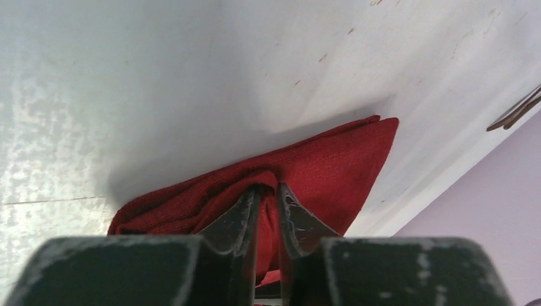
| the cloth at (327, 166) L-R distance from jaws | right: 1.3 in |
| fingertip advance needed to reach the cloth | 0.6 in |
